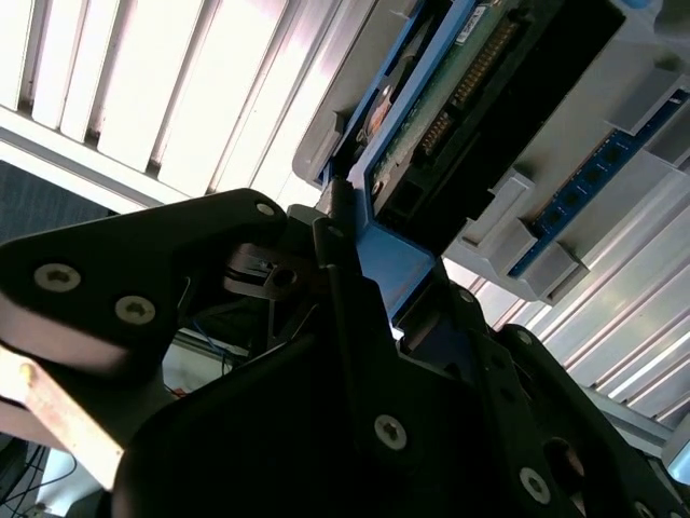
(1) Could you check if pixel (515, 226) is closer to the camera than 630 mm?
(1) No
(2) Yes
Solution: 2
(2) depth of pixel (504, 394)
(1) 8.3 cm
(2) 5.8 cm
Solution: 1
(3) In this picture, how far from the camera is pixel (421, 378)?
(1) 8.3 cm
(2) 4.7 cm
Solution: 1
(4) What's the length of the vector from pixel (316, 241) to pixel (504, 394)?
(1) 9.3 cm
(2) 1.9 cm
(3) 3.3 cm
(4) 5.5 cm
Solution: 4
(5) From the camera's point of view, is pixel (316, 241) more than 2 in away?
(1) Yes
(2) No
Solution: 1
